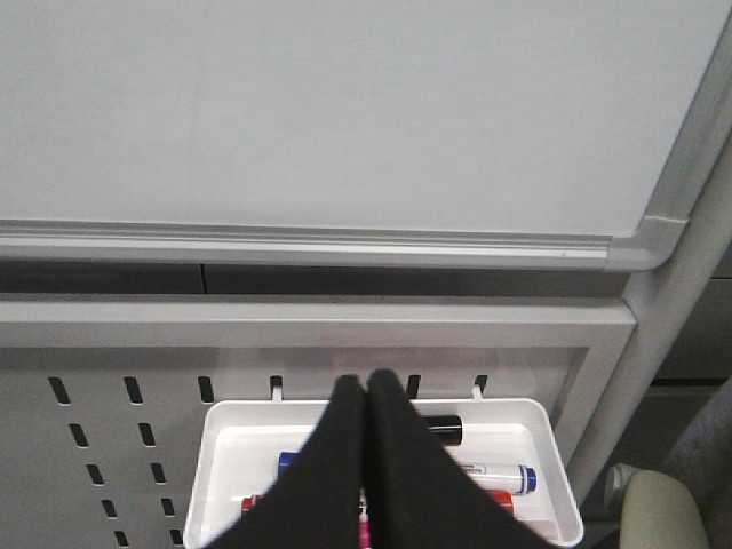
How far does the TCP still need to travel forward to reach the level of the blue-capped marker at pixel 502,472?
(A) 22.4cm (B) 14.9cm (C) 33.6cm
(B)
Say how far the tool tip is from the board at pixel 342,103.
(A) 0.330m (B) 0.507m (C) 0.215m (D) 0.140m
(D)
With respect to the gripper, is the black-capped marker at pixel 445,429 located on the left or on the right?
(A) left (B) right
(B)
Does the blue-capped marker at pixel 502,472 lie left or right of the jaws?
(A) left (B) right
(B)
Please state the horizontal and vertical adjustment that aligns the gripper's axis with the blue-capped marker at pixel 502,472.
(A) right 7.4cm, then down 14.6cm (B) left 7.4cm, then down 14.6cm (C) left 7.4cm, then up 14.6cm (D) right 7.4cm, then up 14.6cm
(A)
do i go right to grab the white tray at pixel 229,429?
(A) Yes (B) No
(B)
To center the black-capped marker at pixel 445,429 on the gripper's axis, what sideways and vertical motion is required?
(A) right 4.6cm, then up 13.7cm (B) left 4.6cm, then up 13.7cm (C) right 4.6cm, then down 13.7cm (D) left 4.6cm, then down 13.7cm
(C)
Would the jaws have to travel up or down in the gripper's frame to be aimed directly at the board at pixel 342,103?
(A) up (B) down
(A)
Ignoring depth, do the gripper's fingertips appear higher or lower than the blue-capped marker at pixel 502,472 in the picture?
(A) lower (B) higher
(B)
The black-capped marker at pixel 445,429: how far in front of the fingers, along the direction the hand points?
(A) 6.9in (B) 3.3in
(A)
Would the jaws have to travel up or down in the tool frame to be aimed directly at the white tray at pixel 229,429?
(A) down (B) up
(A)
